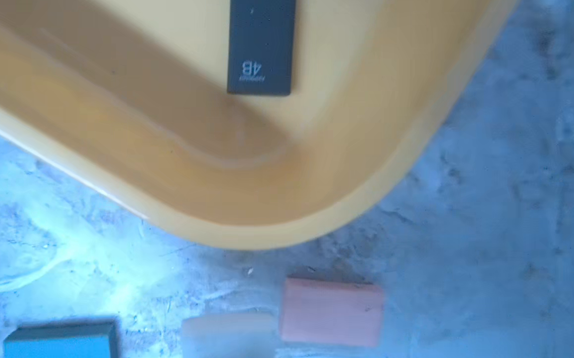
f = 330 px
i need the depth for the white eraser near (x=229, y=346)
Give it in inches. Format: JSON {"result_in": 3.2}
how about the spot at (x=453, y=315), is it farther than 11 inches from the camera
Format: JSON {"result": false}
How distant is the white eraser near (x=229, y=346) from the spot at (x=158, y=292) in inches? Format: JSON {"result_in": 2.9}
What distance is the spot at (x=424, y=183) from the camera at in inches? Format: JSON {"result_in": 6.5}
